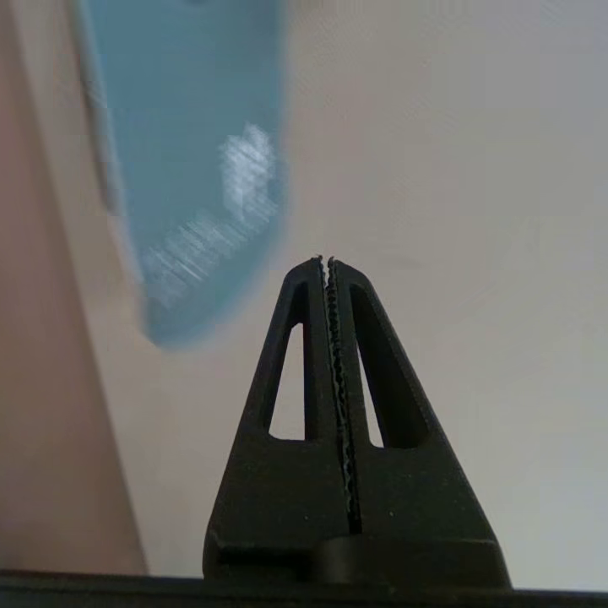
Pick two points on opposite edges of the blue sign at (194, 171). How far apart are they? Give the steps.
True size ≈ 8.1 cm
Opposite edges: (102, 173), (283, 171)
Size in pixels = √((283 − 102)² + (173 − 171)²) = 181 px
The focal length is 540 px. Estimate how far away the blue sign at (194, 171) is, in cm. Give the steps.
Distance = focal length × true size / size in pixels = 540 × 8.1 / 181 = 24.2 cm
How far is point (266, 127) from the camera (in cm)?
21.6
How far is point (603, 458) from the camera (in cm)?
31.2
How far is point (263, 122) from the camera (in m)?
0.21
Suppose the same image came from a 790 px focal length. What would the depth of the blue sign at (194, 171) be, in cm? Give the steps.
Distance = focal length × true size / size in pixels = 790 × 8.1 / 181 = 35.4 cm
